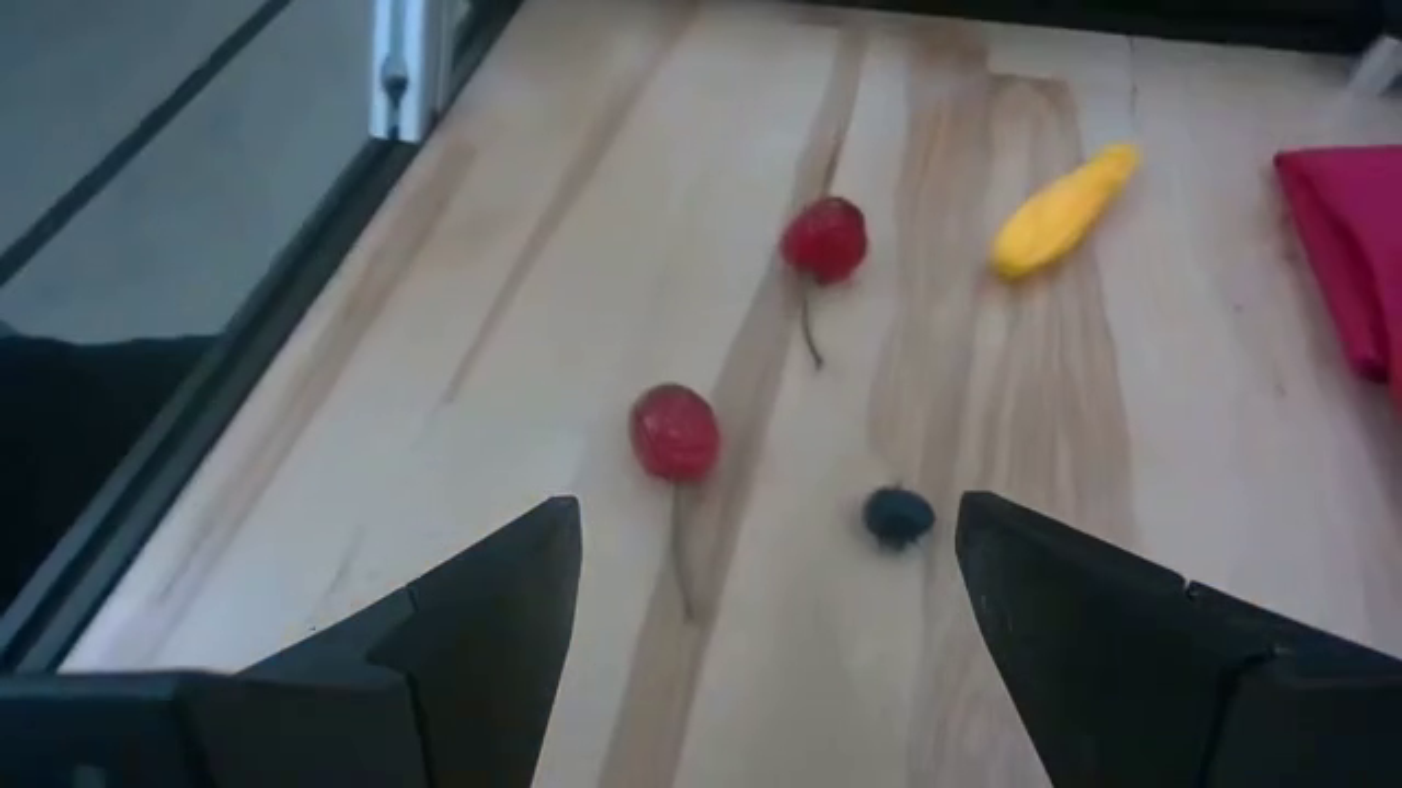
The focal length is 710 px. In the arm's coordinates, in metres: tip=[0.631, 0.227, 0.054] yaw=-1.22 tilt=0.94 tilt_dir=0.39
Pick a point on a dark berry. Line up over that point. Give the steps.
Dark berry: at (897, 517)
Going straight down, the gripper lands at: (762, 624)
Error right in the picture ~ 0.031 m
Error up in the picture ~ 0.021 m
Picture right, in the arm's axes = (cos(yaw), sin(yaw)) = (cos(-1.22), sin(-1.22)) = (0.344, -0.939)
Picture up, in the arm's axes = (-sin(yaw), cos(yaw)) = (0.939, 0.344)
Move = error right * picture right + error up * picture up = 0.031 * (0.344, -0.939) + 0.021 * (0.939, 0.344) = (0.030, -0.022) m
Target = tip + move = (0.631, 0.227) + (0.030, -0.022) = (0.661, 0.205) m
Length of the move = sqrt(0.030**2 + (-0.022)**2) = 0.037 m
Lined up already (within 0.02 m)? 0.037 >= 0.02, so no
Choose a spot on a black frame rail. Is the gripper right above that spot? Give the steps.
Black frame rail: at (364, 176)
Going straight down, the gripper lands at: (762, 624)
Error right in the picture ~ -0.131 m
Error up in the picture ~ 0.152 m
Picture right, in the arm's axes = (cos(yaw), sin(yaw)) = (cos(-1.22), sin(-1.22)) = (0.344, -0.939)
Picture up, in the arm's axes = (-sin(yaw), cos(yaw)) = (0.939, 0.344)
Move = error right * picture right + error up * picture up = -0.131 * (0.344, -0.939) + 0.152 * (0.939, 0.344) = (0.098, 0.175) m
Target = tip + move = (0.631, 0.227) + (0.098, 0.175) = (0.729, 0.402) m
Length of the move = sqrt(0.098**2 + 0.175**2) = 0.201 m
Lined up (within 0.02 m)? 0.201 >= 0.02, so no
